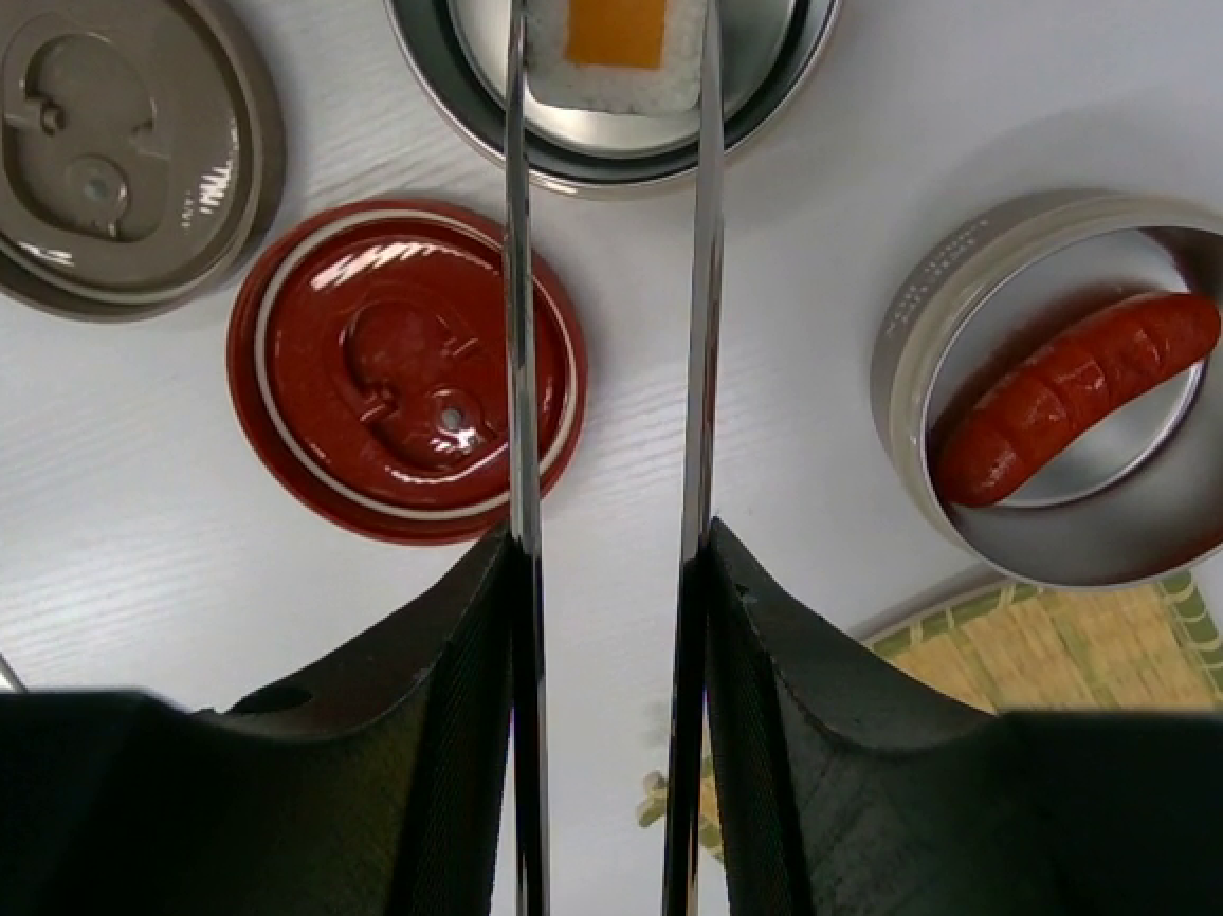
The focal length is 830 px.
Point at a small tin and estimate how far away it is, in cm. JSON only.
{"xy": [1183, 468], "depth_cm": 26.4}
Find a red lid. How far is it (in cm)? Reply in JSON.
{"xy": [364, 345], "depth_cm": 27.6}
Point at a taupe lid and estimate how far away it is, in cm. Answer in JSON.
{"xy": [119, 127], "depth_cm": 25.3}
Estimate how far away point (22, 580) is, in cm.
31.8
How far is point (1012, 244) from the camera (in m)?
0.219
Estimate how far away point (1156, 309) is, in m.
0.242
